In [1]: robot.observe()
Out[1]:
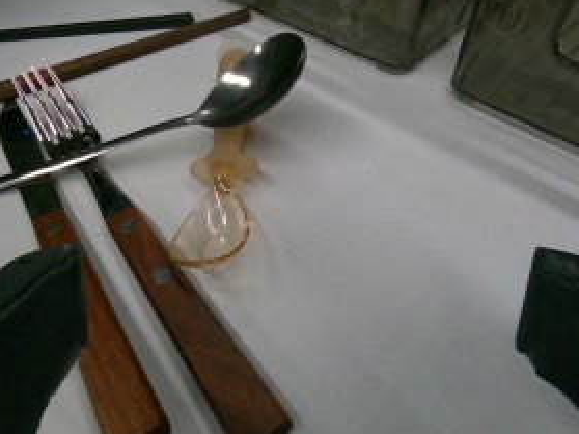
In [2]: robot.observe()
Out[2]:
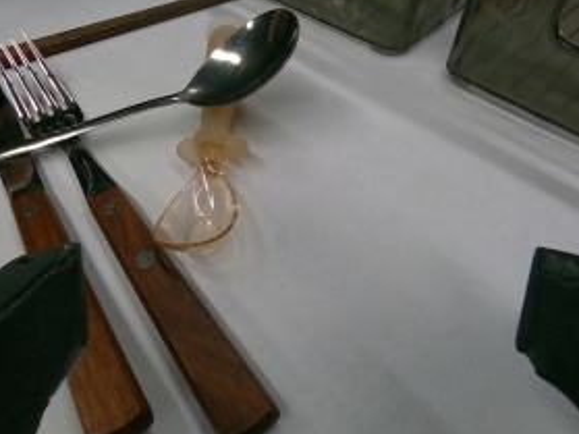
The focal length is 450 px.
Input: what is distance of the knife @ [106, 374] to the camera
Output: 11.5 centimetres.
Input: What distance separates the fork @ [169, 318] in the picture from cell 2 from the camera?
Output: 12.6 centimetres.
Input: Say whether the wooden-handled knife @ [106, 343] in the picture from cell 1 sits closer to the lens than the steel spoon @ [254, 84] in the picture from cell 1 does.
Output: Yes.
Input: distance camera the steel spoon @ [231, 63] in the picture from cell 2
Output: 16.5 centimetres.
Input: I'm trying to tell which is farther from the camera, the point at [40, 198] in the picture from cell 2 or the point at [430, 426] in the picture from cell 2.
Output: The point at [40, 198] in the picture from cell 2.
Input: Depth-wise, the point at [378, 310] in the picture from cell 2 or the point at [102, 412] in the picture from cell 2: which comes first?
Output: The point at [102, 412] in the picture from cell 2.
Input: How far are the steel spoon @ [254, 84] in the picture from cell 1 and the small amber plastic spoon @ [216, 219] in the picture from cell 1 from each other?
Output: 5.3 centimetres.
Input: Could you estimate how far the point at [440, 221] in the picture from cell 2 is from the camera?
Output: 15.6 centimetres.
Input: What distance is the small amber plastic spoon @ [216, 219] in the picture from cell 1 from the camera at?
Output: 16.5 centimetres.
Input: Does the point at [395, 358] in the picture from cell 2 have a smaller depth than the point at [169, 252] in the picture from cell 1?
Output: Yes.
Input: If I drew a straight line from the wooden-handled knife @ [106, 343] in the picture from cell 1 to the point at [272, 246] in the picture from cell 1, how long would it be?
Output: 6.3 centimetres.
